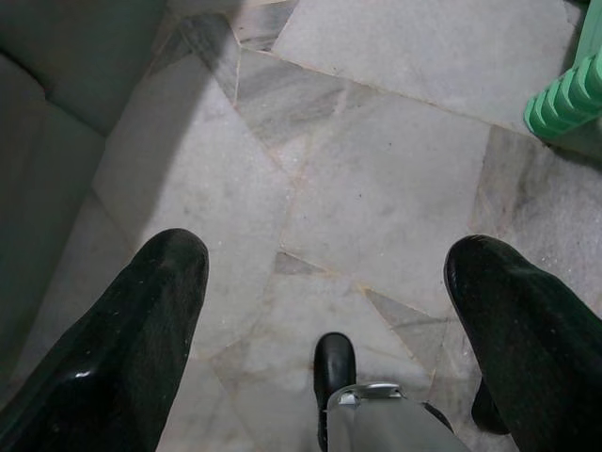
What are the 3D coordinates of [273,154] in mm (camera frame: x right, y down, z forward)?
(-52, -134, 691)

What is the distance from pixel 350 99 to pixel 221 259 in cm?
37.3

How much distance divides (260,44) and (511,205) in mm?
547

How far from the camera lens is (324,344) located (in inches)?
25.32

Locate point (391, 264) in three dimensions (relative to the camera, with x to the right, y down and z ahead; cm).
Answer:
(15.7, 6.1, 67.2)

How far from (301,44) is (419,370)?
62.3 cm

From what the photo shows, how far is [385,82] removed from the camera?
0.708 meters

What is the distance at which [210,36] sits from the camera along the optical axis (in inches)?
28.15

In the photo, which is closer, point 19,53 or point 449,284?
point 449,284

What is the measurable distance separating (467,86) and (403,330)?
0.464 m

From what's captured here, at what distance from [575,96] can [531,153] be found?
131 millimetres

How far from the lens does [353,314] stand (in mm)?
662

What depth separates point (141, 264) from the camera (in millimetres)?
80

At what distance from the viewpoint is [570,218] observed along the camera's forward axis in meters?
0.682

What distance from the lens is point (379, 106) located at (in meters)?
0.703

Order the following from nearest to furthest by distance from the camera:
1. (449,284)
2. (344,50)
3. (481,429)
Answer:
(449,284) < (481,429) < (344,50)

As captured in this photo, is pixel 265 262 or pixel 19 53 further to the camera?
pixel 265 262

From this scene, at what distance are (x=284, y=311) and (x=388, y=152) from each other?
33.9 cm

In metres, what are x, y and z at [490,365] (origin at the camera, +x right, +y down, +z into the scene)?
(0.041, 0.029, 0.082)

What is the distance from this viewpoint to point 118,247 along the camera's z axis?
66.9cm

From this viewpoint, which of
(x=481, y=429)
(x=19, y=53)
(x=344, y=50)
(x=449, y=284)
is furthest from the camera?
(x=344, y=50)

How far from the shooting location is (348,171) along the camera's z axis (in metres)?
0.689

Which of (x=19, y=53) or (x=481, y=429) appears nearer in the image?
(x=19, y=53)
